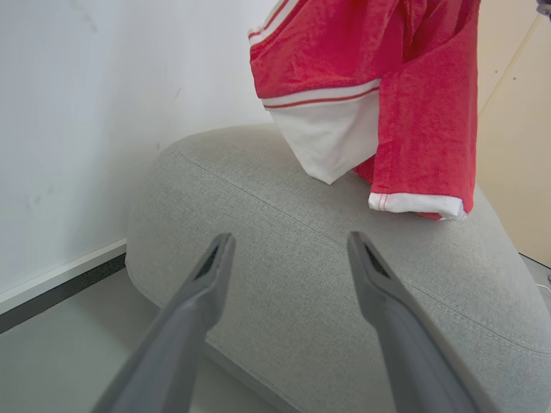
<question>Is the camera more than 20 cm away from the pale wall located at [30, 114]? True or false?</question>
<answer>True</answer>
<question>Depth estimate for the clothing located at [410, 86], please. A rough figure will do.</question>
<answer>26 cm</answer>
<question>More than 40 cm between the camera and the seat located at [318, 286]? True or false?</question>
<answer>False</answer>
